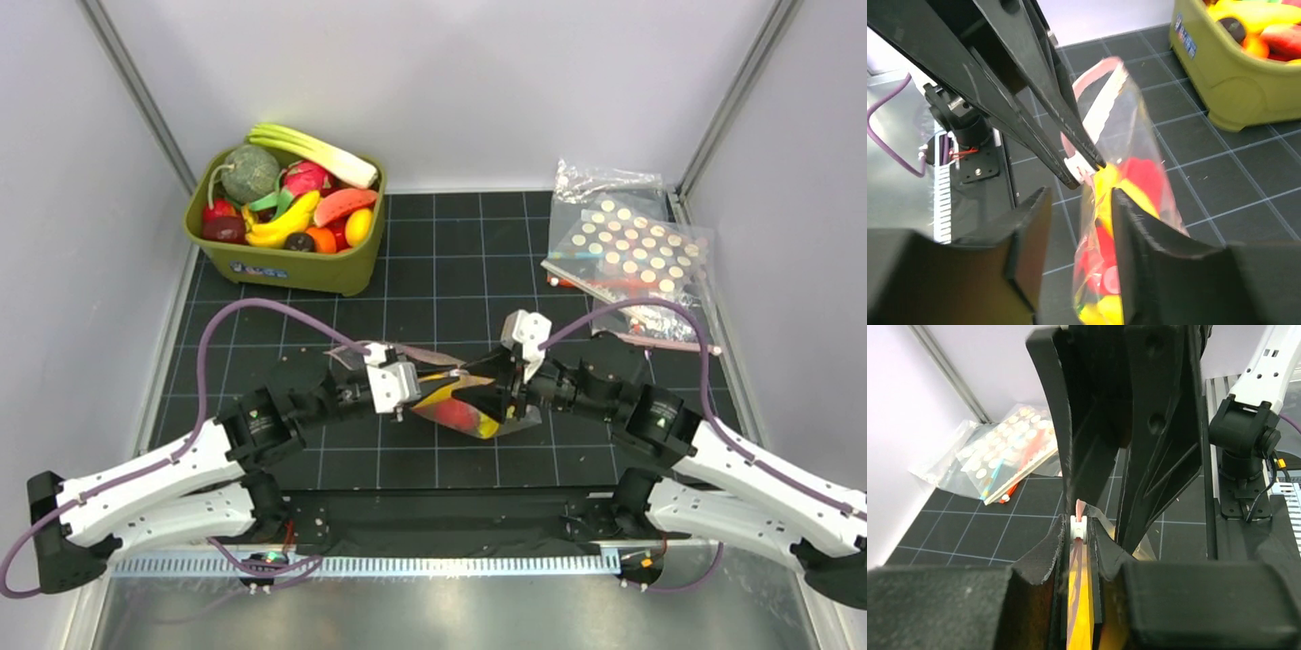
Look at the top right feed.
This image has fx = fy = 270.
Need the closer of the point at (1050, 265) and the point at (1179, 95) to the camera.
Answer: point at (1050, 265)
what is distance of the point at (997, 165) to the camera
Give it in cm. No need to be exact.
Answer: 48
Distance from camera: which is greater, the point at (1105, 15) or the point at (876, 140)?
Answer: point at (1105, 15)
